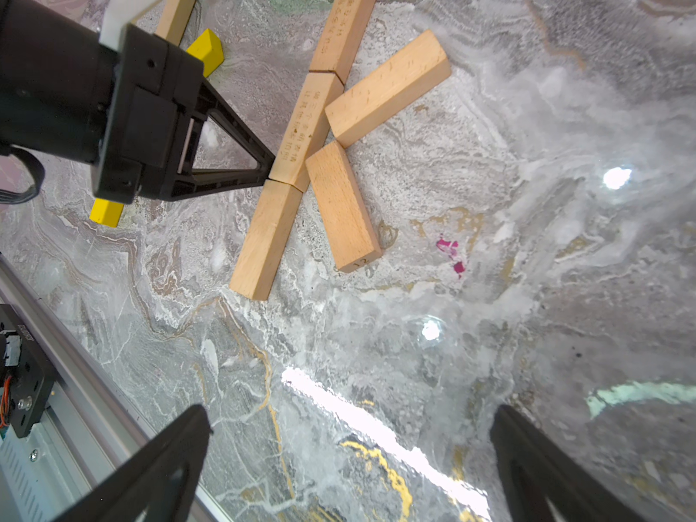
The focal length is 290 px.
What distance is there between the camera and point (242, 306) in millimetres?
213

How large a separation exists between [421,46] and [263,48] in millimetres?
157

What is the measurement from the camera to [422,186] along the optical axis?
0.17 metres

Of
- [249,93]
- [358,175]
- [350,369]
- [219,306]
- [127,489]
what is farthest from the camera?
[249,93]

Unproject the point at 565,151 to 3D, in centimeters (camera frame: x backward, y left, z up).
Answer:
(-13.9, -10.3, 4.9)

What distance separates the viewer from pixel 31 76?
4.39 inches

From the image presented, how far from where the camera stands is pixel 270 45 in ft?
0.82

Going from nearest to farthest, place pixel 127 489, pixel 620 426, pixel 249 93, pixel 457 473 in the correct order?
1. pixel 127 489
2. pixel 620 426
3. pixel 457 473
4. pixel 249 93

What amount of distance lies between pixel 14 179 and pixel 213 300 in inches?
22.96

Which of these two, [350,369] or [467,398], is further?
[350,369]

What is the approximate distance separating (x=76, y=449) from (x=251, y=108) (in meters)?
0.33

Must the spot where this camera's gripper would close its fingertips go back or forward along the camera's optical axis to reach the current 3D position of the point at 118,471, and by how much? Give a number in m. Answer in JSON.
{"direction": "back", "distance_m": 0.029}

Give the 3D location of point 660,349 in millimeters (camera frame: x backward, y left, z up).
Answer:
(-114, -120, -32)

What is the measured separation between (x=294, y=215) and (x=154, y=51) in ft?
0.36

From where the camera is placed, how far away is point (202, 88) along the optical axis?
0.502 feet

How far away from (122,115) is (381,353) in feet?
0.52

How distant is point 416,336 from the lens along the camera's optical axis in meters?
0.15

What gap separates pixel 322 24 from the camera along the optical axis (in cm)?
22.7

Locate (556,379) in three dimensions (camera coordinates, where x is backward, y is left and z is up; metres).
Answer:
(-0.126, -0.089, -0.047)

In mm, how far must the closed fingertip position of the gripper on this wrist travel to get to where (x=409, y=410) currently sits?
66

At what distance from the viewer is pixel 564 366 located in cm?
12.6

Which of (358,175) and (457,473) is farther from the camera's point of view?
(358,175)

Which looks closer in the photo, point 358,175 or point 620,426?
point 620,426

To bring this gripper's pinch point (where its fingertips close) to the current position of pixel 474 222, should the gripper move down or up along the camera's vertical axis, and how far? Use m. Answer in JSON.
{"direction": "up", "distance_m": 0.068}

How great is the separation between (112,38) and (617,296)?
242mm

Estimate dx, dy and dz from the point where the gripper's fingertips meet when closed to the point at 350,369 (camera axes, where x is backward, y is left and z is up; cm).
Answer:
(-7.2, -0.2, -0.9)

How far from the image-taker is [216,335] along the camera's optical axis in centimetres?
21.9
